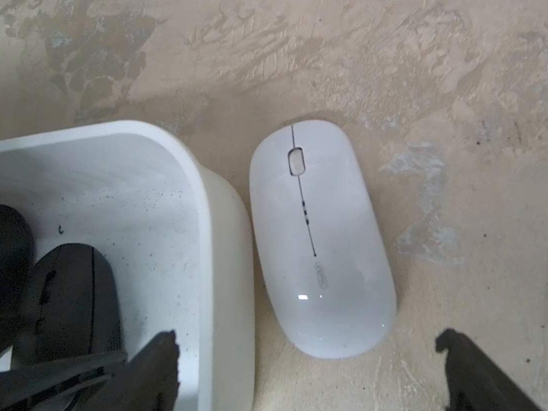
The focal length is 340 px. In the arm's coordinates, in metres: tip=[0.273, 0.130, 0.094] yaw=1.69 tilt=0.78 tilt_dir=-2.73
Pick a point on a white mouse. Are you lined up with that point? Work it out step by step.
White mouse: at (327, 275)
Where the gripper would land if lowered vertically: (347, 325)
Gap right in the image ≈ -0.008 m
Gap up in the image ≈ 0.019 m
Image right, in the arm's axes = (cos(yaw), sin(yaw)) = (cos(1.69), sin(1.69)) = (-0.119, 0.993)
Image up, in the arm's axes = (-sin(yaw), cos(yaw)) = (-0.993, -0.119)
Move = gap right * image right + gap up * image up = -0.008 * (-0.119, 0.993) + 0.019 * (-0.993, -0.119) = (-0.018, -0.010) m
Target = tip + move = (0.273, 0.130) + (-0.018, -0.010) = (0.255, 0.120) m
Length of the move = sqrt((-0.018)^2 + (-0.010)^2) = 0.021 m
Lined up (within 0.02 m)? 0.021 >= 0.02, so no
